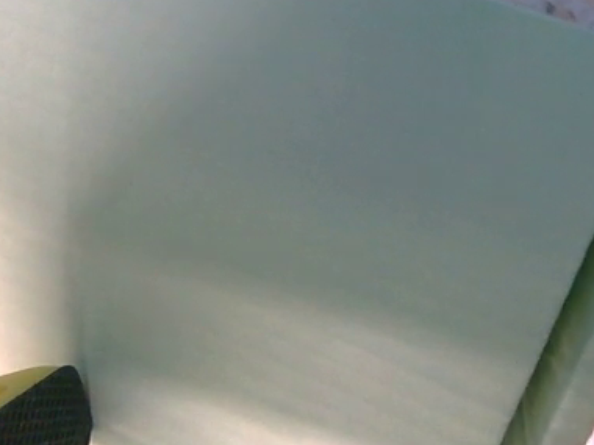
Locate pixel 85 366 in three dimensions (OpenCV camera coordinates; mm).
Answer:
(-32, 22, 100)

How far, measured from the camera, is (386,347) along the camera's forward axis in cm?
8.4

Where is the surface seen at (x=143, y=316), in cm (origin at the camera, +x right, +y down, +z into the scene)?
(-2.2, 1.3, 9.3)

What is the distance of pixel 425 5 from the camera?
65 millimetres

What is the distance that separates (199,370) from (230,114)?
39 mm

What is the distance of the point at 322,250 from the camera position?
0.08 meters

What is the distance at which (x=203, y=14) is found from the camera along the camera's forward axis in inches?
2.97

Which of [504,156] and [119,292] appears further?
[119,292]

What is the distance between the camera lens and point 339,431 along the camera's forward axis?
9.0 cm

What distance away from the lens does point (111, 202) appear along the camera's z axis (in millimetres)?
88

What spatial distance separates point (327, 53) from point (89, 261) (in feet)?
0.15

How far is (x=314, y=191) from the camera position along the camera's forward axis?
79 mm

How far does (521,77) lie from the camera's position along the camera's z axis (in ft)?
0.21

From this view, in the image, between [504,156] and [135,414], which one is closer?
[504,156]

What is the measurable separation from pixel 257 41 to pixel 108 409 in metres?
0.06

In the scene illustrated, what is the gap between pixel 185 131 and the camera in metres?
0.08

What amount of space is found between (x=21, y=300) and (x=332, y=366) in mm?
49

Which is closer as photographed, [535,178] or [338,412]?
[535,178]

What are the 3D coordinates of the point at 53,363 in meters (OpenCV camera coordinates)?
(-0.037, 0.022, 0.102)

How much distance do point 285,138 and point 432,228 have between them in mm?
22
